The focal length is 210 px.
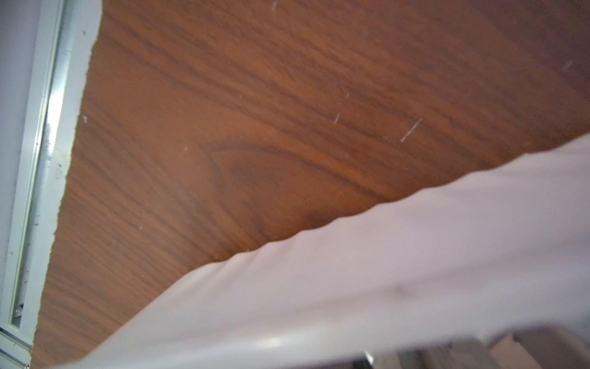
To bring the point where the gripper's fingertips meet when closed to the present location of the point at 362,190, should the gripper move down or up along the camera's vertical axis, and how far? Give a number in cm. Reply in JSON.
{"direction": "up", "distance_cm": 5.1}

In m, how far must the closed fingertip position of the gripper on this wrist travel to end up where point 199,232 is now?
0.056

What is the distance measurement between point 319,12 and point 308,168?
0.050 m

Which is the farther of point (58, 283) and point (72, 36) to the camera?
point (58, 283)

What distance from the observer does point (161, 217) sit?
0.098 m

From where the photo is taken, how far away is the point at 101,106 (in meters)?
0.088

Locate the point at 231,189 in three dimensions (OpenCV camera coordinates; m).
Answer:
(-0.028, -0.001, 0.090)

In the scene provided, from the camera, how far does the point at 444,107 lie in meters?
0.073

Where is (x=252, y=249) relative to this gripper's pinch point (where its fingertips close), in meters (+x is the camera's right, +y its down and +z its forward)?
(-0.020, -0.025, 0.003)

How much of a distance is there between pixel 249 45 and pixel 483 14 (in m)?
0.077

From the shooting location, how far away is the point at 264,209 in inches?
3.58

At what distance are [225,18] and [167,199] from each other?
7.3 cm

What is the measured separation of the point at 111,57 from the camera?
8.3cm

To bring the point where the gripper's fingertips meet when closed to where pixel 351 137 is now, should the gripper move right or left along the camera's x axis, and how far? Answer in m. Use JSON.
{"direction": "right", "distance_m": 0.022}

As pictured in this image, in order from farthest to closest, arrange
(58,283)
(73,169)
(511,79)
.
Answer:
(58,283) → (73,169) → (511,79)

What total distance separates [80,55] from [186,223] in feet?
0.261

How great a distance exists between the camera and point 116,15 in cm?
7.8

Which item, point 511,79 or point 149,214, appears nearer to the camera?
point 511,79

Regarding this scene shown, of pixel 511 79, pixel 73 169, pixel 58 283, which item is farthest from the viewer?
pixel 58 283

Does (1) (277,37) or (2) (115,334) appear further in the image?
(2) (115,334)

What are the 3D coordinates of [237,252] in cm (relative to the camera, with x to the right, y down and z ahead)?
(-2.7, 2.7, 9.9)

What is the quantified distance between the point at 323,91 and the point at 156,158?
0.076m

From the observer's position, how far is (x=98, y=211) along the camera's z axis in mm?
102

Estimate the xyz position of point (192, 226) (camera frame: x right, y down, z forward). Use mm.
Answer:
(-48, 15, 97)

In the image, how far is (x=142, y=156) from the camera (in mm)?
91

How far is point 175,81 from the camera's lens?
0.268ft

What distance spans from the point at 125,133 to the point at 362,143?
0.330 ft
